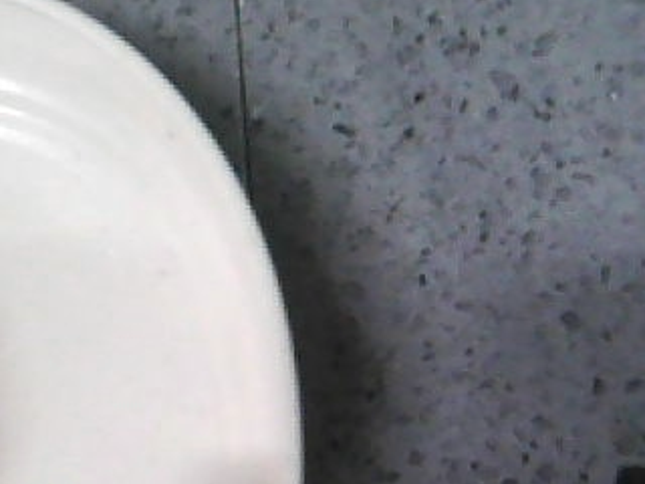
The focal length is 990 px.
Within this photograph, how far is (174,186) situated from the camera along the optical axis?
0.162 metres

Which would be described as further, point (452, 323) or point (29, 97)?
point (29, 97)

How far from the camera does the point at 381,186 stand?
0.571 ft

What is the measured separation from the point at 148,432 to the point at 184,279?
0.026 m

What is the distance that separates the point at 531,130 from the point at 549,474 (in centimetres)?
5.9

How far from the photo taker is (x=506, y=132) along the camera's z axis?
6.75 inches

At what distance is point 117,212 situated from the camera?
0.579ft

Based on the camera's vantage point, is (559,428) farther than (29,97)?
No

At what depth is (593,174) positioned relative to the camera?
164 mm

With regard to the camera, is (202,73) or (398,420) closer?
(398,420)

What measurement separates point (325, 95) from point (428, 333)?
5.1 centimetres

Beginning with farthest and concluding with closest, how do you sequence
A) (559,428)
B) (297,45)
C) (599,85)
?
(297,45)
(599,85)
(559,428)

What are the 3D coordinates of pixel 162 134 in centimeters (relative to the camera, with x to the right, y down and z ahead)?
(-2.6, -1.7, 16.0)

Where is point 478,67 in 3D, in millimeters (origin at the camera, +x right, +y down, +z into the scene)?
(28, -31, 178)

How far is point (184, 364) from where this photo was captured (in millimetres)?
162

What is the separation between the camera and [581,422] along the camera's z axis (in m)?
0.149

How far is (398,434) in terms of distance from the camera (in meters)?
0.156

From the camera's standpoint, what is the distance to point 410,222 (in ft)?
0.557

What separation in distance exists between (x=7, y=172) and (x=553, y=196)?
0.333 ft

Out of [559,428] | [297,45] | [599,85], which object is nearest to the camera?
[559,428]

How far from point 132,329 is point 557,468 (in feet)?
0.242

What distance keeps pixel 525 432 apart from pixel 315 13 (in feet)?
0.296

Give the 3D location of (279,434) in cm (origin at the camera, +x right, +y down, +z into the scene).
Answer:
(-0.6, 2.6, 13.3)
